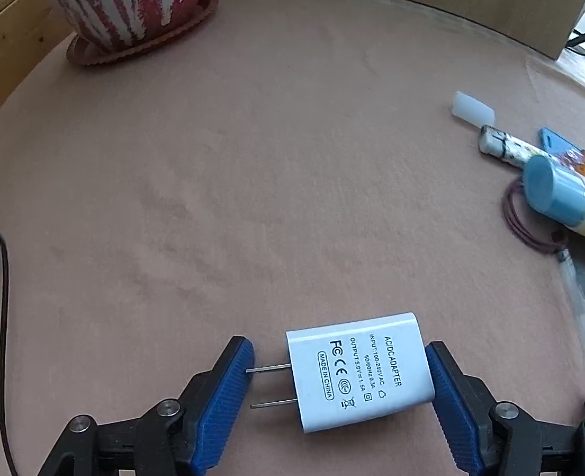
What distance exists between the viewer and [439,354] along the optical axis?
0.096m

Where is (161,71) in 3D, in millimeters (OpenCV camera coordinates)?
(-101, -123, 206)

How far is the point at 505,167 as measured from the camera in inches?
6.73

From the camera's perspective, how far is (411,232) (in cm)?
14.8

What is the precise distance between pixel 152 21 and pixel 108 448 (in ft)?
0.881

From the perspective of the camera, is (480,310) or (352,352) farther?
(480,310)

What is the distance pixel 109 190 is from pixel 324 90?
0.142m

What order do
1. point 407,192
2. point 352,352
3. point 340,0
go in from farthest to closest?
point 340,0 → point 407,192 → point 352,352

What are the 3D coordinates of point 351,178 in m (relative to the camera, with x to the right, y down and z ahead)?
(0.030, -0.030, 0.161)

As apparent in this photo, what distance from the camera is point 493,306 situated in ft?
0.431

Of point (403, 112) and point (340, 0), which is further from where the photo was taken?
point (340, 0)

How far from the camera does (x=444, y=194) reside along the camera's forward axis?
15.9cm

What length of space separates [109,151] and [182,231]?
8.2 cm

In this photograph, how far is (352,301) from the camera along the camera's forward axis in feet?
0.438

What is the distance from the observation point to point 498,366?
11.8 centimetres

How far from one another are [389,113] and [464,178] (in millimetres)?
62

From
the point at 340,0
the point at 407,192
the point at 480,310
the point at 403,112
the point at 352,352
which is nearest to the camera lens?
the point at 352,352

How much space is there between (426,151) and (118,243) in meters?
0.174

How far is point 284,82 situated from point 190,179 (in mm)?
92

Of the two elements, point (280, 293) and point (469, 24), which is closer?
point (280, 293)

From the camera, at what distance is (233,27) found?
235mm

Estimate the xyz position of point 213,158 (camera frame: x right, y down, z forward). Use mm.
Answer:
(-43, -42, 167)

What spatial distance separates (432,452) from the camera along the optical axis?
0.103 metres
